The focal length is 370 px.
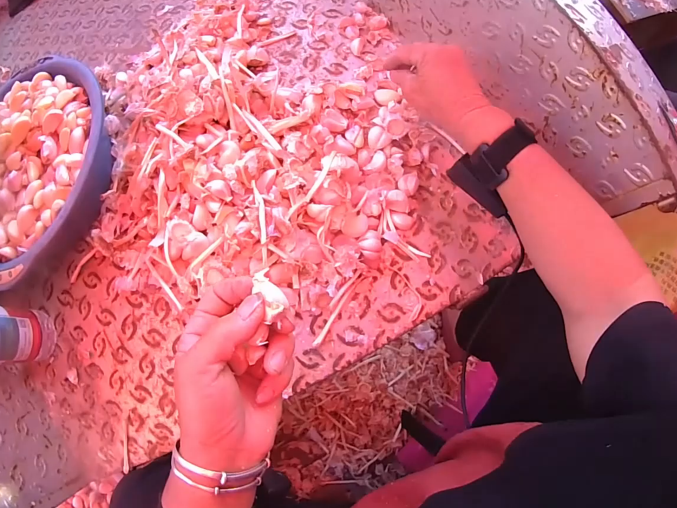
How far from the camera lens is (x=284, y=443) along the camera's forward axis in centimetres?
67.5

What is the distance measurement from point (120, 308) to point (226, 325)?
25.3 cm

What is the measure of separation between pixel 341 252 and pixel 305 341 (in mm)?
100

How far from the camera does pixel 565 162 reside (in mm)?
307

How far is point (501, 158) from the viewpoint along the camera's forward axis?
0.269m

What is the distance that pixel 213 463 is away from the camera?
181 millimetres

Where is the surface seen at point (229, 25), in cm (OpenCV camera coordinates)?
(-14.9, -31.7, 41.5)

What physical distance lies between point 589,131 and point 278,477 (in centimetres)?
40.5

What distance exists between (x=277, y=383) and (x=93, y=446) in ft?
1.094

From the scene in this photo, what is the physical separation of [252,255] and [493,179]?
241 mm

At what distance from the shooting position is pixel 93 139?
284 mm

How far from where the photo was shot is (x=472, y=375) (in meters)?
0.703

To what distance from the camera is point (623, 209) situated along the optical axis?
0.862 ft

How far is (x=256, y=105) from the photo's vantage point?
40.3 centimetres

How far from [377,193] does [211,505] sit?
329 mm

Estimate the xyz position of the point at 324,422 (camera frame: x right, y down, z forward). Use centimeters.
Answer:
(-2.6, 32.6, 64.9)

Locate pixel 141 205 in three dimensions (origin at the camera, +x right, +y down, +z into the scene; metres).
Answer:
(-0.220, -0.054, 0.363)

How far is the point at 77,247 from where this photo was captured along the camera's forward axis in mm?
363
